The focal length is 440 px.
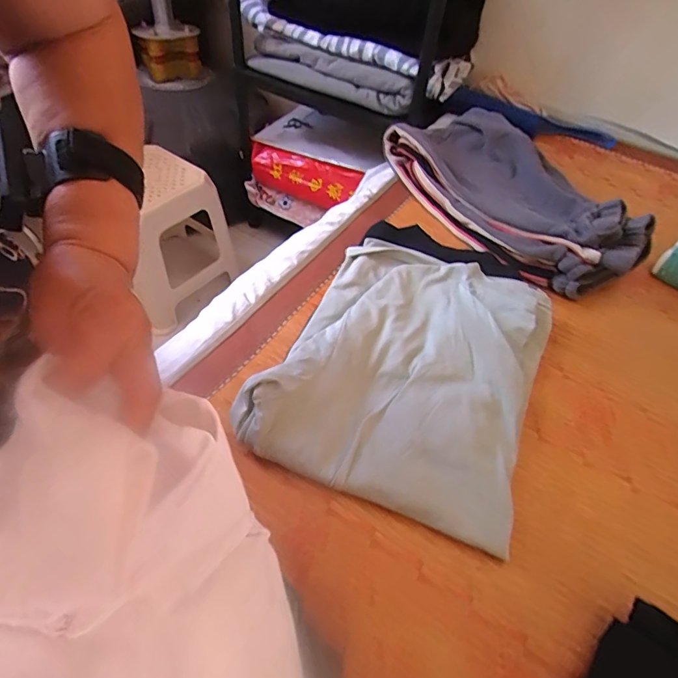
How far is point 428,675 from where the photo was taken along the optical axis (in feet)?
1.130

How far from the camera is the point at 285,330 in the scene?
21.51 inches

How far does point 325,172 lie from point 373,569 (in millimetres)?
960

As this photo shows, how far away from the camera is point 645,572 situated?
403 millimetres

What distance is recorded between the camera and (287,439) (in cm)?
41.8

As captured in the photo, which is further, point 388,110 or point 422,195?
point 388,110

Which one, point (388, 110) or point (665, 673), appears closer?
point (665, 673)

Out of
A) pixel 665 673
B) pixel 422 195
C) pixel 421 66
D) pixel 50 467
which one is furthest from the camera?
pixel 421 66

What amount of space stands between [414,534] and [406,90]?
851 mm

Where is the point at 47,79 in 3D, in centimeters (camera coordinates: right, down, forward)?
(-19.5, -17.4, 29.6)

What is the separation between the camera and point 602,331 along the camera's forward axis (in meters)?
0.574

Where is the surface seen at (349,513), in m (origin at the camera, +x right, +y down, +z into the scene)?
(0.009, 0.164, 0.415)

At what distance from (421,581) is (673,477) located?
29.3 cm

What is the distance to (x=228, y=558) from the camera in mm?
327

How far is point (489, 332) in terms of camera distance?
51.9cm

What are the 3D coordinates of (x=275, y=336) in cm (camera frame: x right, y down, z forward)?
(-7.7, -0.3, 53.6)

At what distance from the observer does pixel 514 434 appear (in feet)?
1.492

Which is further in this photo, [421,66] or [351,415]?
[421,66]

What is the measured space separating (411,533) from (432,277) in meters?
0.309

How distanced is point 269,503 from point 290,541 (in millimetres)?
38

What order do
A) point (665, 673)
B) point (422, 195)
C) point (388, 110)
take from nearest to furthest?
point (665, 673) → point (422, 195) → point (388, 110)

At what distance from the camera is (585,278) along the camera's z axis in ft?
1.906

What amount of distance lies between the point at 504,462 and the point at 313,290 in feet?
1.023
